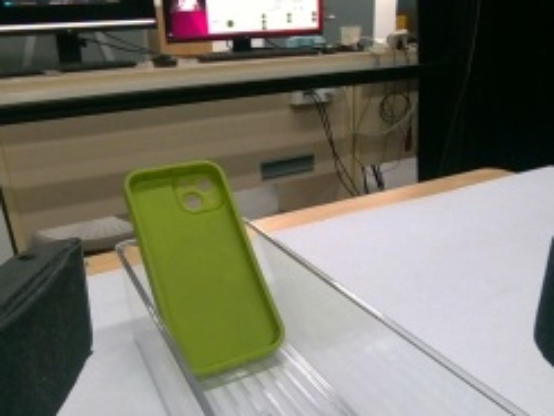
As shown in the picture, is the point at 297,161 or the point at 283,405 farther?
the point at 297,161

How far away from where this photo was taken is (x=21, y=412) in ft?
0.221

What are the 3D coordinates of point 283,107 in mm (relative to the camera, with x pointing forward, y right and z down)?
(1633, 20, -330)

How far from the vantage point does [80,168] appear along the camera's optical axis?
138.8 cm

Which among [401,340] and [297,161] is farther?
[297,161]

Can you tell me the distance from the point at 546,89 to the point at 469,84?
0.223 metres

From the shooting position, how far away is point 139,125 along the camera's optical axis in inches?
56.31

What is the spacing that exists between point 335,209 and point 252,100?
3.260 feet

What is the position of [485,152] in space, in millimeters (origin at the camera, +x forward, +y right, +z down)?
(1588, 658, -175)

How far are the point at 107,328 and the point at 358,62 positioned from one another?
4.975 feet

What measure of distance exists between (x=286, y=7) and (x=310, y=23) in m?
0.114

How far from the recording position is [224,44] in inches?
75.65

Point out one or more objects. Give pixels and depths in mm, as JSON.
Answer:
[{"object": "case", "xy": [204, 267], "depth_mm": 337}, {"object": "tray", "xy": [367, 408], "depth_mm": 265}]

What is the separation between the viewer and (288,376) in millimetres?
305

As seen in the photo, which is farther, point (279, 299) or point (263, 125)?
point (263, 125)

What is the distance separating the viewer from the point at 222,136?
1.567 meters

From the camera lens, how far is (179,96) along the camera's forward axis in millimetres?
1155

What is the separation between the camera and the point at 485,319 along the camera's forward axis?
36.1 cm
